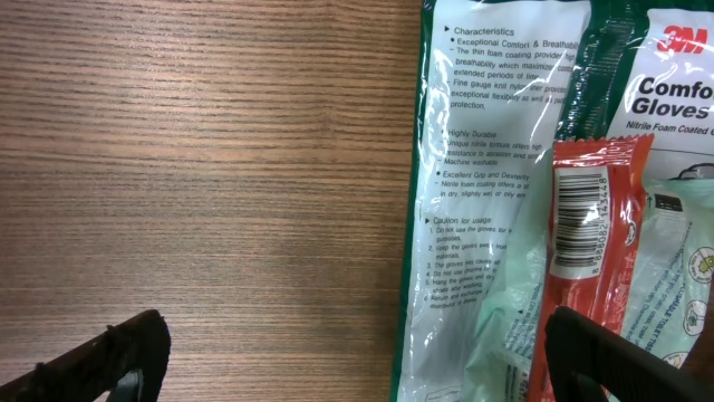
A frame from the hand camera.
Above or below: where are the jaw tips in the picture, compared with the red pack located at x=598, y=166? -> Below.
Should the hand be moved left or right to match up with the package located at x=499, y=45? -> Right.
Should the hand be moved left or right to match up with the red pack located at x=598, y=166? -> Right.
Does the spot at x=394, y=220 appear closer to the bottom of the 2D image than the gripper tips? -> No.
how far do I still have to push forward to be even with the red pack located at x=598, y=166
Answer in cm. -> About 2.3 centimetres.
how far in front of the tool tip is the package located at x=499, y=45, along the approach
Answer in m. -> About 0.064 metres.
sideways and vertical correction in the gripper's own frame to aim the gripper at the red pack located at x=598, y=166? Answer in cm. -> Right 6.7 centimetres / up 3.7 centimetres.
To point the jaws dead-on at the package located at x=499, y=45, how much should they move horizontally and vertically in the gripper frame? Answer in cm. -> Right 4.9 centimetres / up 6.6 centimetres.
